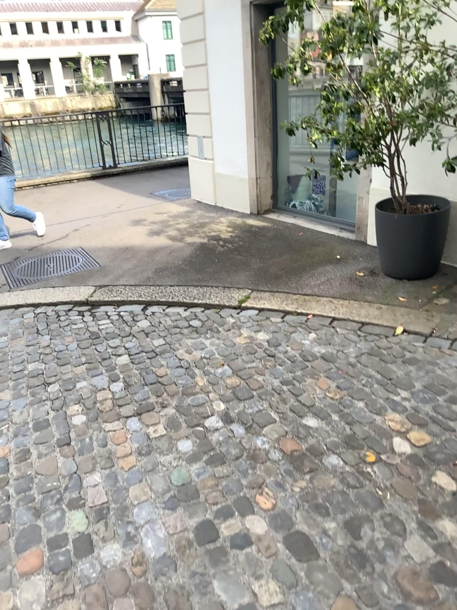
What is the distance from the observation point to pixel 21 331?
3.82m

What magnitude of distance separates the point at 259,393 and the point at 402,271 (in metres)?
1.69

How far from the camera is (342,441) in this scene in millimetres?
2299

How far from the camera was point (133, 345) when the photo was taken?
347cm

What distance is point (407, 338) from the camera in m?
3.19

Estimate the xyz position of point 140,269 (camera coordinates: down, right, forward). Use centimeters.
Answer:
(-28, -84, 487)

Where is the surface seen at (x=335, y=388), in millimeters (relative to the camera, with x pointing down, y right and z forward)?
(483, 580, 2719)

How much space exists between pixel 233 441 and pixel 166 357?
1.01 meters

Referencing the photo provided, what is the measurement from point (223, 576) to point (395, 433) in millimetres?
1041

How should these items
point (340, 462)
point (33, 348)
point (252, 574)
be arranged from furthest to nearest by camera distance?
point (33, 348) → point (340, 462) → point (252, 574)

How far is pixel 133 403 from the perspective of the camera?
279cm

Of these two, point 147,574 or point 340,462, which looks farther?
point 340,462

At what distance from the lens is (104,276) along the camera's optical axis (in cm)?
477

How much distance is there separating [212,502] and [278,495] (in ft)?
0.88

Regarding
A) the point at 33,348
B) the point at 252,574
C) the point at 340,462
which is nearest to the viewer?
the point at 252,574

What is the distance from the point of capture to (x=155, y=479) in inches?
86.2

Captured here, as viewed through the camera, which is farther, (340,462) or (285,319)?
(285,319)

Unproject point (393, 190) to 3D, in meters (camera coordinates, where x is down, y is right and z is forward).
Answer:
(-0.77, 1.19, 3.65)

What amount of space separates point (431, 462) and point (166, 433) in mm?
1211

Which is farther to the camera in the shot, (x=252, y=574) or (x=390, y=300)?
(x=390, y=300)

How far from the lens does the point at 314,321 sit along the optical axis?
11.6ft

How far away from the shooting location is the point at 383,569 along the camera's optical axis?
167 cm

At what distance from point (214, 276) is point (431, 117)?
7.00 ft
